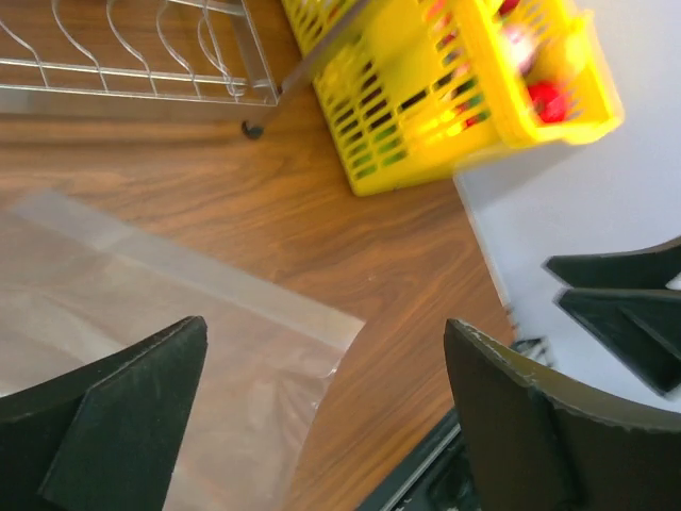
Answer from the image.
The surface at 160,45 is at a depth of 40.8 centimeters.
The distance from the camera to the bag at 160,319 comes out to 34.7 centimeters.
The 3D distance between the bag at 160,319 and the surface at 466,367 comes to 29.9 centimeters.
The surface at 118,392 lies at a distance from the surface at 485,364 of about 8.7 centimeters.
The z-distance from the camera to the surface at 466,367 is 11.9 centimeters.
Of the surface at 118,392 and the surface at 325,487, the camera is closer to the surface at 118,392.
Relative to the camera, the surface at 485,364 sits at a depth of 10.8 centimeters.
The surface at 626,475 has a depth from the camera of 5.5 centimeters.
